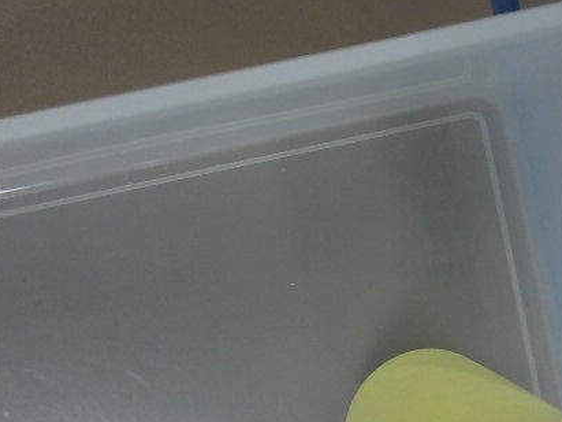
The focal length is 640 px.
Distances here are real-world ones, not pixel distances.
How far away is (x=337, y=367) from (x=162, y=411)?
64mm

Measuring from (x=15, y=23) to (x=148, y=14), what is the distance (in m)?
0.045

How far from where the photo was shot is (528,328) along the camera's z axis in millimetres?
228

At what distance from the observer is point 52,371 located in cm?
23.5

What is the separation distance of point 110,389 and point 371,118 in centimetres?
13.3

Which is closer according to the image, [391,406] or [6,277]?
[391,406]

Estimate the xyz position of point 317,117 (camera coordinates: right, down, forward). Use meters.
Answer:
(0.013, -0.033, 0.225)

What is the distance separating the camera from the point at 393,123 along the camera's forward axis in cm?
22.5

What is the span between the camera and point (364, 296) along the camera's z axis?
23.0 centimetres

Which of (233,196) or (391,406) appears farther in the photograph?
(233,196)

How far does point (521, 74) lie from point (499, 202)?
0.048 m

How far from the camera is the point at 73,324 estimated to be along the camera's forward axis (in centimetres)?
23.3

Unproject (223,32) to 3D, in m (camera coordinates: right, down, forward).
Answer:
(-0.020, -0.063, 0.225)

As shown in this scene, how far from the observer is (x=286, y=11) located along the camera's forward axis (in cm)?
22.4

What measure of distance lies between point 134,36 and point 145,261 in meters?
0.079

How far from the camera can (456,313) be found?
23.0 cm

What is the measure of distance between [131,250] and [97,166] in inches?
1.24

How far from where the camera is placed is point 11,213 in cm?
23.0

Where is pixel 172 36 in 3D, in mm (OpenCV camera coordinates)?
(-38, -61, 226)

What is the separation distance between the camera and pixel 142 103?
0.415ft
